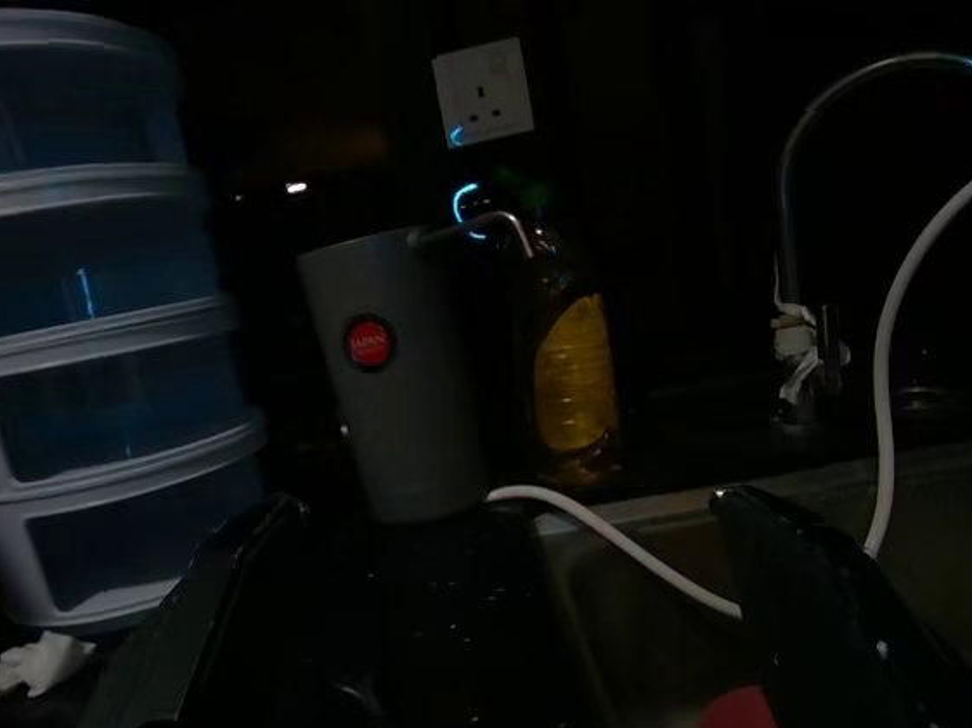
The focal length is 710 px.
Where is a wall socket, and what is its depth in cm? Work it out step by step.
Pixel: (486, 92)
Opposite edges: (474, 47), (492, 139)
Apparent size = sqrt((492 - 474)^2 + (139 - 47)^2) = 94 px
True size: about 7.7 cm
Distance from the camera = focal length * true size / apparent size = 710 * 7.7 / 94 = 58.2 cm
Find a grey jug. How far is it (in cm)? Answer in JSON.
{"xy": [394, 371], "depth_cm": 55.2}
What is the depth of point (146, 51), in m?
0.518
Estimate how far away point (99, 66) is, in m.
0.513
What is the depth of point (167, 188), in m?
0.523
